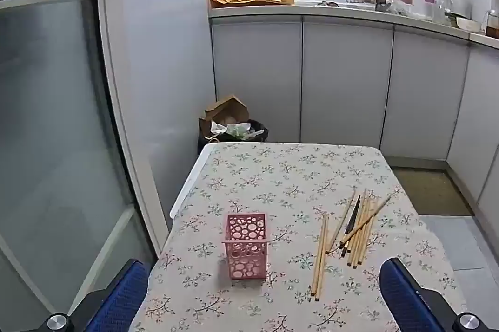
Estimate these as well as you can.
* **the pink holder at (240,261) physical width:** 0.07 m
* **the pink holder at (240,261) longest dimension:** 0.12 m
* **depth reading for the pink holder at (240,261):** 0.48 m
